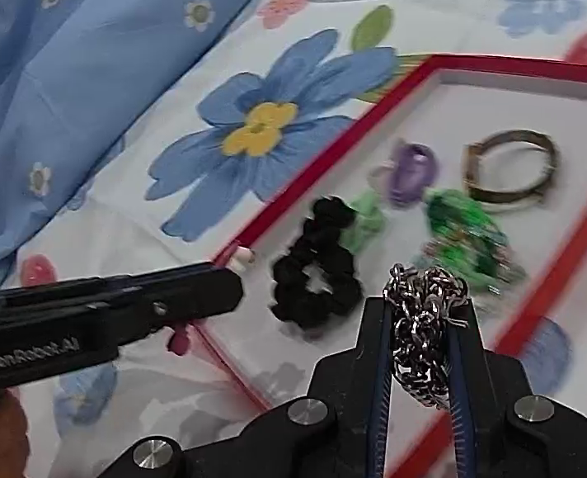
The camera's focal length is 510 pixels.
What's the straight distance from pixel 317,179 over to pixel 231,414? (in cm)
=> 19.1 cm
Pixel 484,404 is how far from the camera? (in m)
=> 0.080 m
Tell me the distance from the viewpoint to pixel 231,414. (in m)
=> 0.257 m
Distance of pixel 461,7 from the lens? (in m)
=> 0.439 m
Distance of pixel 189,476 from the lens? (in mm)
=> 77 mm
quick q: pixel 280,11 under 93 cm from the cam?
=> yes
